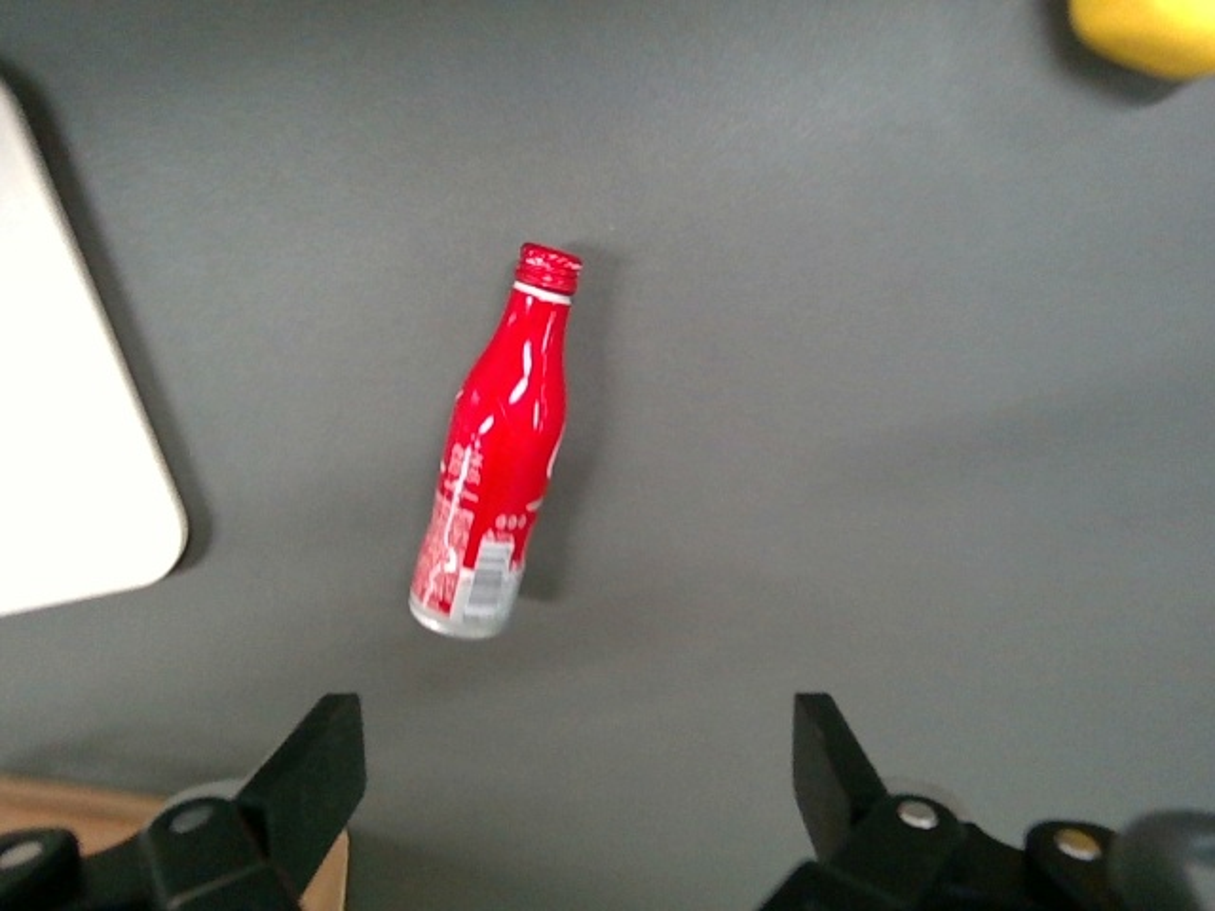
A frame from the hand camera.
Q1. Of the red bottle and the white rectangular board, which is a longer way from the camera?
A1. white rectangular board

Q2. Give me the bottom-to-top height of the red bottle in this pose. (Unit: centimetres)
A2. 4.5

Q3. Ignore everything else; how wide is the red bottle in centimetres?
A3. 4.9

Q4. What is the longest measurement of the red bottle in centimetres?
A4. 18.6

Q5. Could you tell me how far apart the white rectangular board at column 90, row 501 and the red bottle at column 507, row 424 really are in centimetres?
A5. 23.6

